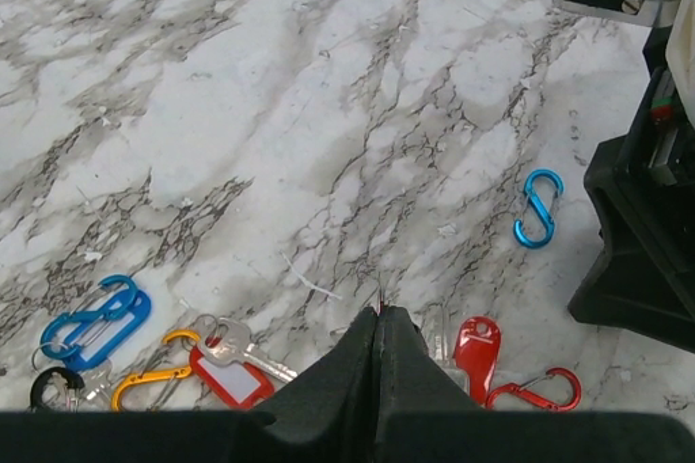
Fingers open to 1.5 inches. Is the red-tagged key at (478, 341) too wide for them?
No.
Should the red carabiner at (520, 391) be slid right or left to be centred horizontally, assuming the camera doesn't move?
Left.
Tell me the move, in the camera's own directions (left/right, up/down, forward/back), that brings the red carabiner at (520, 391) to where the red-tagged key at (478, 341) is.
0.8 inches left, then 0.9 inches up, then 0.4 inches forward.
